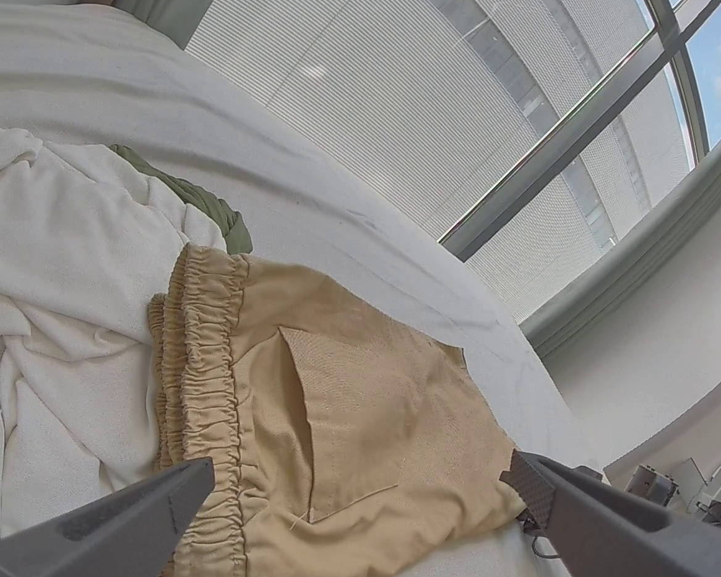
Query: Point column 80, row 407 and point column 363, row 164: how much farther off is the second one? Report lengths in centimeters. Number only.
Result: 112
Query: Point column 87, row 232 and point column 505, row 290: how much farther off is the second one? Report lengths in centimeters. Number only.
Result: 149
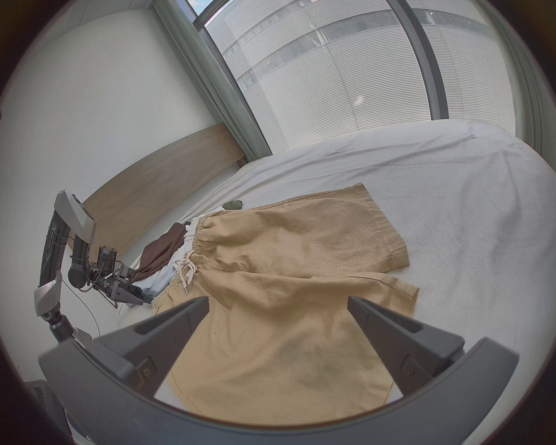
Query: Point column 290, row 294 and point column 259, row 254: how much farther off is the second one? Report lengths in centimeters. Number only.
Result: 8
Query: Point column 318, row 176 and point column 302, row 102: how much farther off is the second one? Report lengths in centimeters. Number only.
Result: 50
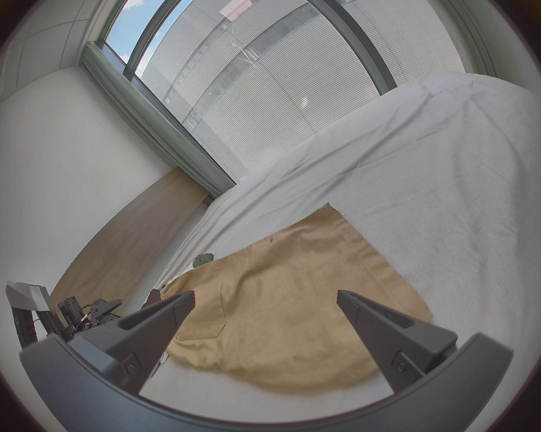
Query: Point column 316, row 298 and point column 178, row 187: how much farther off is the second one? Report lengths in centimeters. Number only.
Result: 99
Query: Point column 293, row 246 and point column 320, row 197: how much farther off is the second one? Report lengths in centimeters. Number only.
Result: 7
